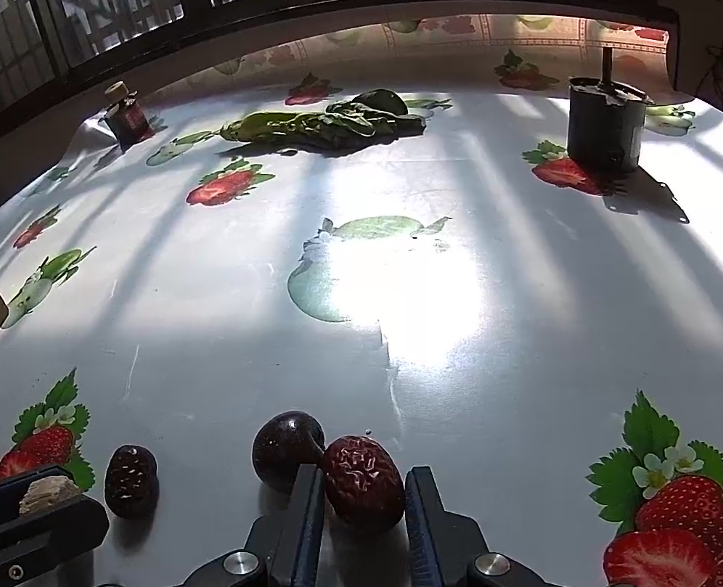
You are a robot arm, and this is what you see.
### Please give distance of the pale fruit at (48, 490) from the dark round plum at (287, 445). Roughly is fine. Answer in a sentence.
I'd say 0.09 metres.

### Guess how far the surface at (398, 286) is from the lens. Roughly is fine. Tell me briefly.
0.21 metres, roughly.

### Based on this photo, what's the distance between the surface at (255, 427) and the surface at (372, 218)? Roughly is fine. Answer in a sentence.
I get 0.14 metres.

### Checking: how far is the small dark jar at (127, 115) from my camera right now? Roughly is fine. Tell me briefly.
Looks like 0.56 metres.

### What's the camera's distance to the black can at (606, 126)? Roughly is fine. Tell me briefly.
0.26 metres or so.

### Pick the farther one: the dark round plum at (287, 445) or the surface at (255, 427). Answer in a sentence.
The surface at (255, 427) is deeper.

